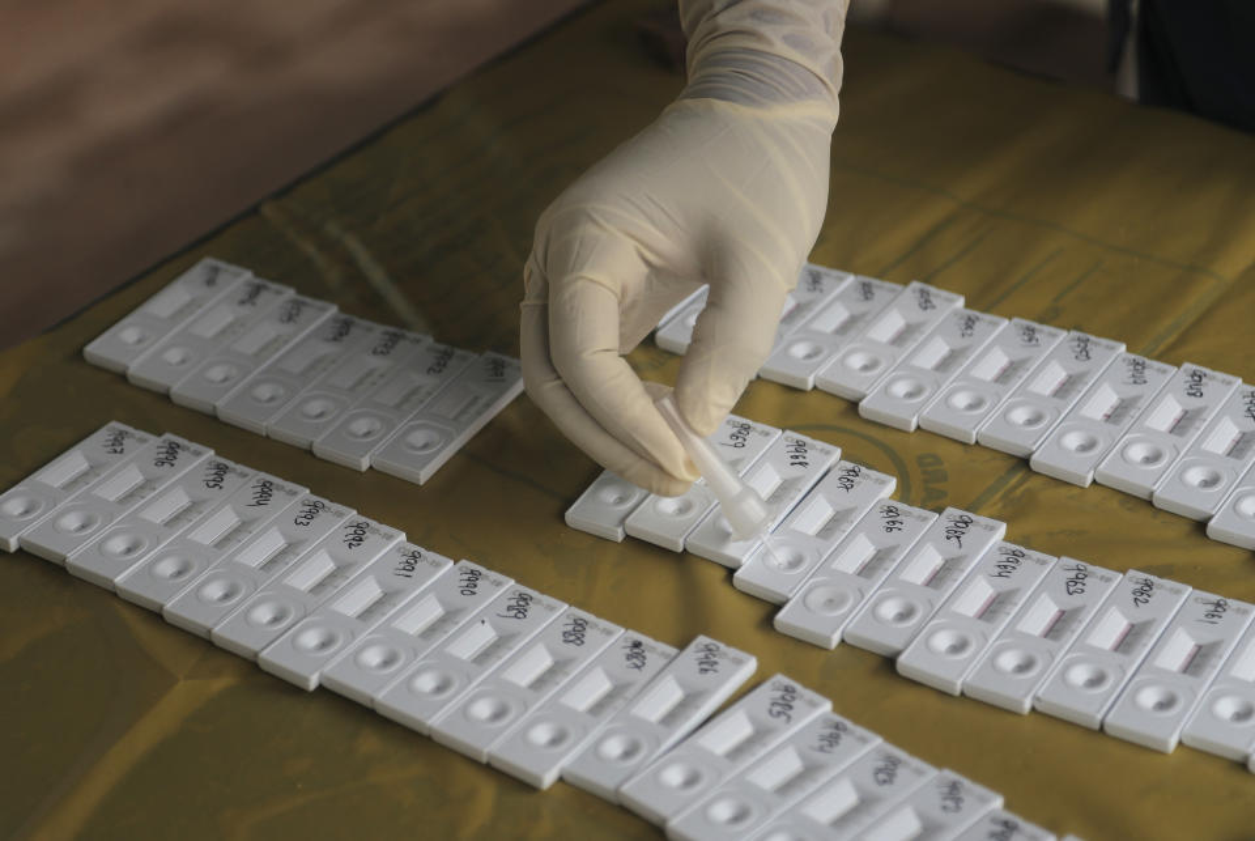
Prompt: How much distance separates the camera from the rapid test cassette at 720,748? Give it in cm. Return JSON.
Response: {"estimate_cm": 53.7}

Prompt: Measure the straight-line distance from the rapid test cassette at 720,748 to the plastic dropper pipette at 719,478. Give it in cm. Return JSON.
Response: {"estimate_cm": 8.3}

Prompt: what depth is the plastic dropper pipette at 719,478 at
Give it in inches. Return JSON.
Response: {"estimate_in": 22.9}

